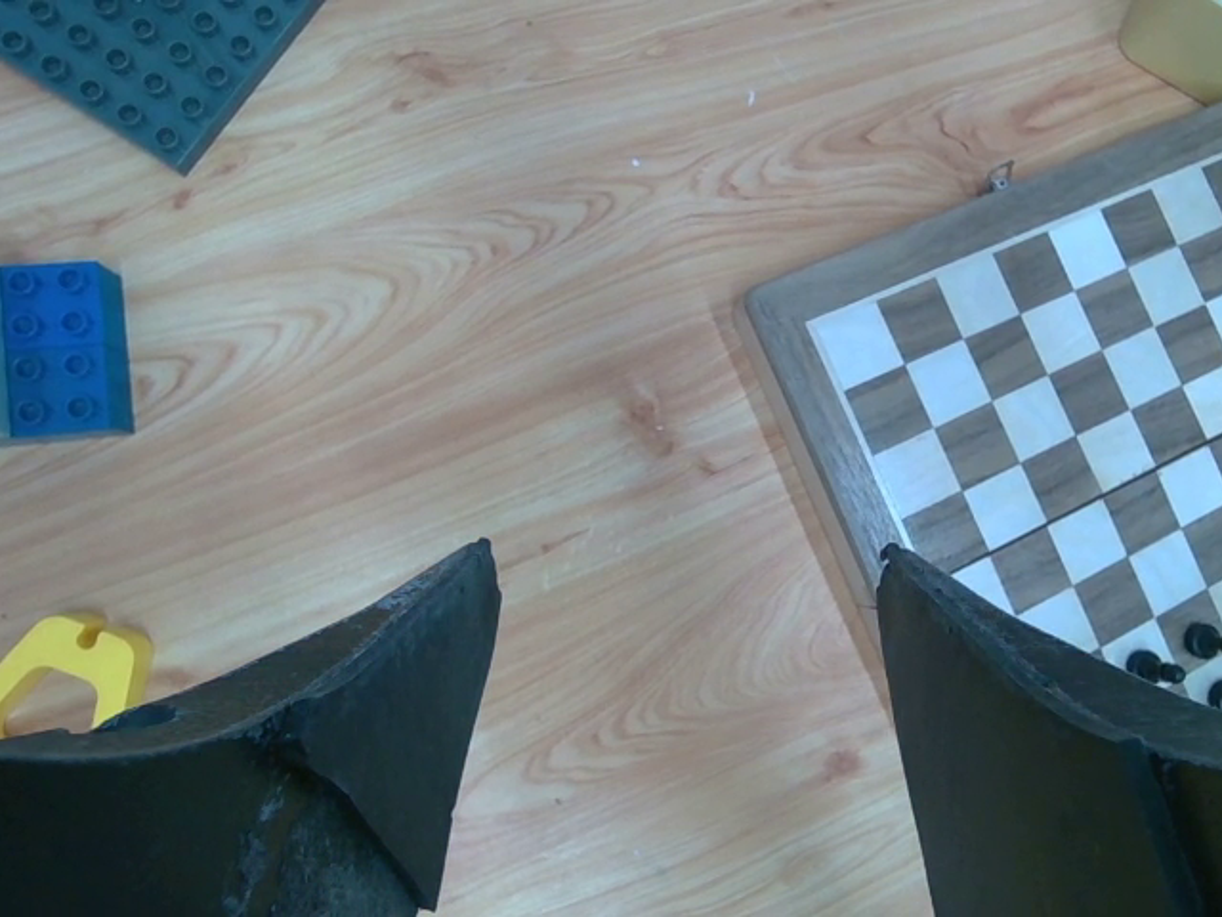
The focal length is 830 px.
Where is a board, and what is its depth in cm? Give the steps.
Pixel: (1087, 402)
Edges: (1002, 192), (1206, 684)
Apparent size = sqrt((1206 - 1002)^2 + (684 - 192)^2) = 533 px
Real size ≈ 23.9 cm
Depth = focal length * real size / apparent size = 830 * 23.9 / 533 = 37.2 cm
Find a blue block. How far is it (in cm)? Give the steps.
Pixel: (58, 297)
Edges: (60, 264), (64, 345)
Apparent size = sqrt((64 - 60)^2 + (345 - 264)^2) = 81 px
Real size ≈ 2.9 cm
Depth = focal length * real size / apparent size = 830 * 2.9 / 81 = 29.7 cm
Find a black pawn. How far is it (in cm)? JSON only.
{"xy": [1205, 640], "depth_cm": 36.2}
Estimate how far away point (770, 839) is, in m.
0.350
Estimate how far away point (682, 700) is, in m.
0.349
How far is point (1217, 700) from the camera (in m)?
0.361
